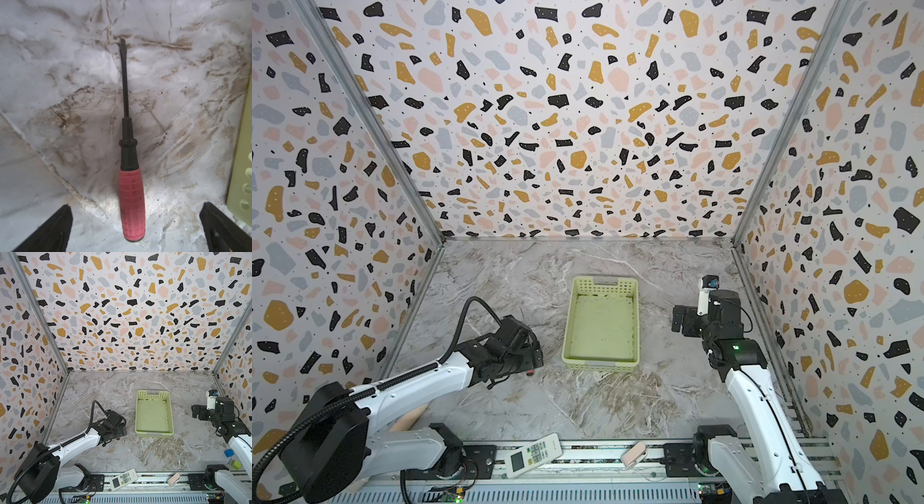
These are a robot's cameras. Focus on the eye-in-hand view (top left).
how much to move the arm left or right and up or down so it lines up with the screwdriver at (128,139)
Left 0.7 cm and up 2.7 cm.

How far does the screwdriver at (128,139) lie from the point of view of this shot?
11.9 cm.

